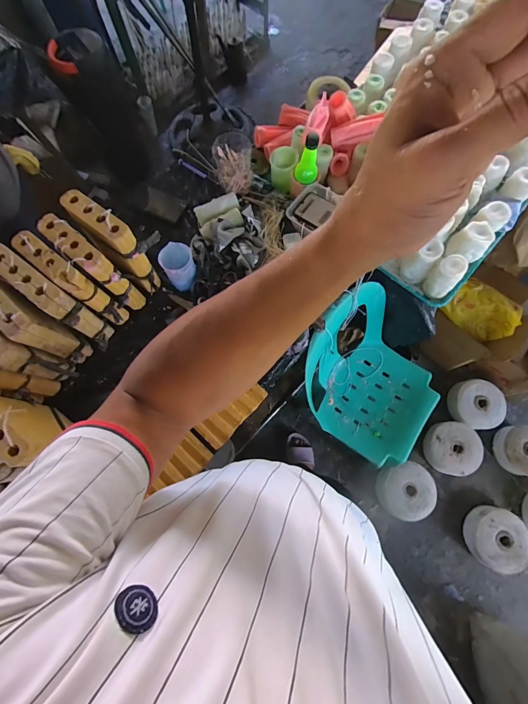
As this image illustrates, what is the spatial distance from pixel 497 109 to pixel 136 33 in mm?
2487

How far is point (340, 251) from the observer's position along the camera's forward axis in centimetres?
20.6

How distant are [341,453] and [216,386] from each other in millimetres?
1161

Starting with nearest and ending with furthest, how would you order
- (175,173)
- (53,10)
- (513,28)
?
(513,28)
(175,173)
(53,10)

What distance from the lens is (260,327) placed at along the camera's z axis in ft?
0.835

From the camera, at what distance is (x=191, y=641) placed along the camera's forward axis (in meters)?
0.180

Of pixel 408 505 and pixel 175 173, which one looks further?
pixel 408 505

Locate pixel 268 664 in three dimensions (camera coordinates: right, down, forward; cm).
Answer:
(0.3, 17.7, 18.2)

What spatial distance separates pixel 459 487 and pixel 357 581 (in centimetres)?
127.3

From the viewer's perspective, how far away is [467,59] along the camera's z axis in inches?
5.76

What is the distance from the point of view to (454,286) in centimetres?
74.7

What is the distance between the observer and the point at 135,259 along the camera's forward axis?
25.65 inches

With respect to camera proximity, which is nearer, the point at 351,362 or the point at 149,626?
the point at 149,626

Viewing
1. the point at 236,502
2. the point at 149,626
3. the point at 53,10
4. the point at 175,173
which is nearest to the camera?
the point at 149,626

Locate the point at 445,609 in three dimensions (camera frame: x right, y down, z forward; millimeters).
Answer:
(680, 963, 1201)

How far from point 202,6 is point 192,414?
2.203m

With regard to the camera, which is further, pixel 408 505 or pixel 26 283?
pixel 408 505

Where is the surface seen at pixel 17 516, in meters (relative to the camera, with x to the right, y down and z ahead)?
(-0.146, 0.098, 0.190)

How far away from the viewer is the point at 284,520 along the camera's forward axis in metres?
0.299

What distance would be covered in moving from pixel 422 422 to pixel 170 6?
7.700 ft

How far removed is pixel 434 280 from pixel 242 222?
1.527ft

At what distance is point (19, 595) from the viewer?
0.543 ft

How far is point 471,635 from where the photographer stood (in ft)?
3.752
